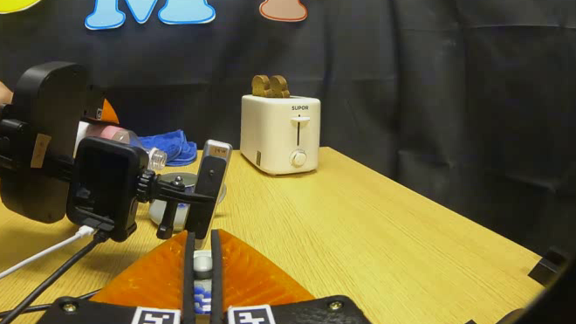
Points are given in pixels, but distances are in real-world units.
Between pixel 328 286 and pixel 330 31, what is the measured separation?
0.772 m

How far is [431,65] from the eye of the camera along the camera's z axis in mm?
660

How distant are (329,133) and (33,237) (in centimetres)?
78.3

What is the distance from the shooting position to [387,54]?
73.7 centimetres

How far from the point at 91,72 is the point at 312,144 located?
0.587 m

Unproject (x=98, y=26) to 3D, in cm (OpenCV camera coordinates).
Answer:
(-46.9, -38.8, 50.9)

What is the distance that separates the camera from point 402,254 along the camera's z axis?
0.292 m

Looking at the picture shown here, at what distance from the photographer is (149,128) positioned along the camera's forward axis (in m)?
0.669

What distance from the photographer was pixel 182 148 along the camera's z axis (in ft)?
2.046

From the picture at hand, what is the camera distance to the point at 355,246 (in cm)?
31.6

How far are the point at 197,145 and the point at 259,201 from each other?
0.372 meters

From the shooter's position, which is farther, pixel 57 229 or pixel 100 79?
pixel 100 79

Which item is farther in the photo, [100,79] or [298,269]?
[100,79]

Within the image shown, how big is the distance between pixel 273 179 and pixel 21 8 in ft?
2.788

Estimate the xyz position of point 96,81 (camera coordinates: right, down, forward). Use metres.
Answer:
(-0.484, -0.225, 0.562)

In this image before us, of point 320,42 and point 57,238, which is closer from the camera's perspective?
point 57,238

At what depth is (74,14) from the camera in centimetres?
46.8

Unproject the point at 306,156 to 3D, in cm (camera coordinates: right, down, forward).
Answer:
(3.8, -1.1, 56.4)

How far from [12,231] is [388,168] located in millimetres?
859

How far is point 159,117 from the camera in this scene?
66.5cm

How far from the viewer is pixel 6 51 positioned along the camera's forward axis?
409 millimetres
